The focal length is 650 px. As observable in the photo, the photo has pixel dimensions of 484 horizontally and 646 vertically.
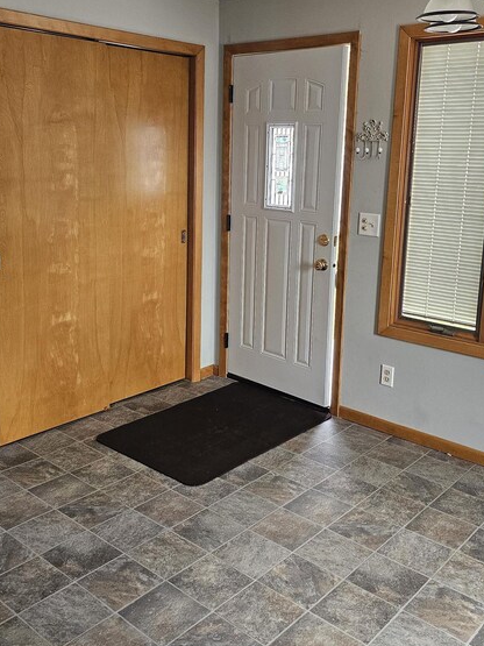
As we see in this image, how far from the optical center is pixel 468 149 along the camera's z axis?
3.20 m

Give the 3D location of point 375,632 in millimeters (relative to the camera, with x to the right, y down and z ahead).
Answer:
(443, 1030, 2276)

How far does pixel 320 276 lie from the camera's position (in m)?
3.84

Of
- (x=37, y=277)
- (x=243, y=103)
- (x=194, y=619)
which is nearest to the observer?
(x=194, y=619)

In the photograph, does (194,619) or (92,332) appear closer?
(194,619)

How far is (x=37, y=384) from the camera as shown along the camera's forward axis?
138 inches

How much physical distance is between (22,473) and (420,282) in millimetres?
2259

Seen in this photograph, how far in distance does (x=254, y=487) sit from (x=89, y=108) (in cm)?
212

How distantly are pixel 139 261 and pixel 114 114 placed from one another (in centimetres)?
87

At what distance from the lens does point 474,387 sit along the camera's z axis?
3.37 meters

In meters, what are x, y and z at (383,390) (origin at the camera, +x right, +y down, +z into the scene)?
(0.79, 0.37, 3.73)

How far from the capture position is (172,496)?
3.06m

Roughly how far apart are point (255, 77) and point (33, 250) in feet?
5.65

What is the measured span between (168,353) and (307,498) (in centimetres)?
155

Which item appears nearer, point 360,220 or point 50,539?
point 50,539

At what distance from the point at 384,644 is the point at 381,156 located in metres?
2.31

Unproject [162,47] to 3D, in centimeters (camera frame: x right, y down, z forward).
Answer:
(-46, -160, 367)

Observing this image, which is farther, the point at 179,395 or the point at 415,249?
the point at 179,395

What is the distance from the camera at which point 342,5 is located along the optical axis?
3430mm

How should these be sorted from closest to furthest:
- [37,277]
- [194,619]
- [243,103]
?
[194,619] → [37,277] → [243,103]

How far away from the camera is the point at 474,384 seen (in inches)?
133

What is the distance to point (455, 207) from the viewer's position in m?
3.31

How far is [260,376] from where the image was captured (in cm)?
433
